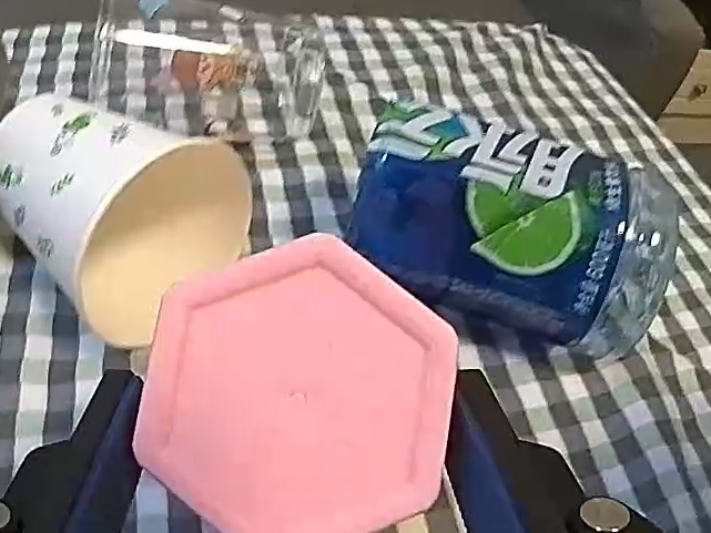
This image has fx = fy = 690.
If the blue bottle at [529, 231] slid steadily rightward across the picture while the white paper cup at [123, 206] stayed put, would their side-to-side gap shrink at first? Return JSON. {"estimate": "no"}
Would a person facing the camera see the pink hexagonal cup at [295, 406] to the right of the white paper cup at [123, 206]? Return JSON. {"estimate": "no"}
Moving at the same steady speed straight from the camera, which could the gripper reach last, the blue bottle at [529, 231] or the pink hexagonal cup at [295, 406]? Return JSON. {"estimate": "the blue bottle"}
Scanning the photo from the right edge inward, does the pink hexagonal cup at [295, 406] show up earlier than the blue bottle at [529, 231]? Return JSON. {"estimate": "no"}
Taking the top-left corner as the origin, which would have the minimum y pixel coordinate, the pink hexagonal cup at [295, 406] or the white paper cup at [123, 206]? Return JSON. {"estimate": "the white paper cup"}
